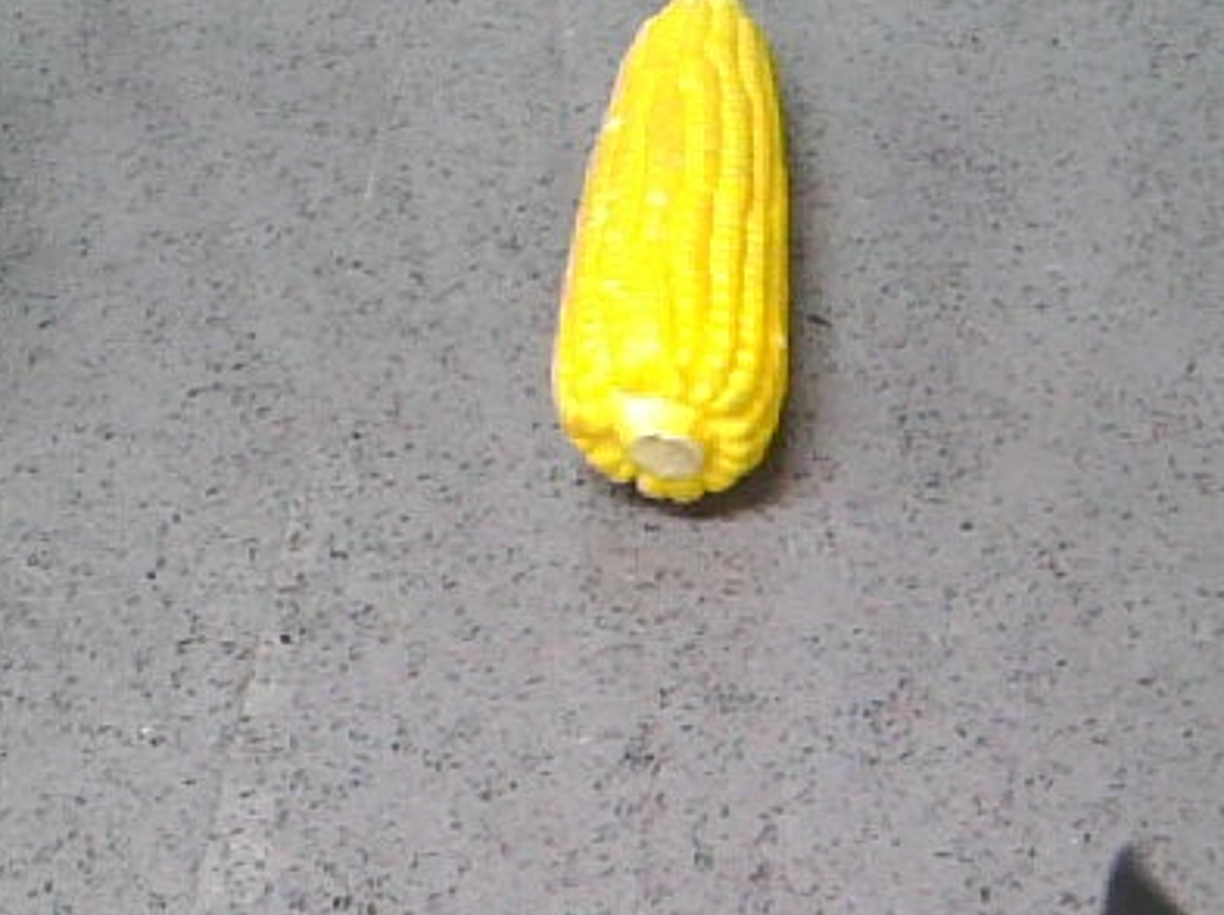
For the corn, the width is 5.0 cm.
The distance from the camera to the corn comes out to 32.5 cm.
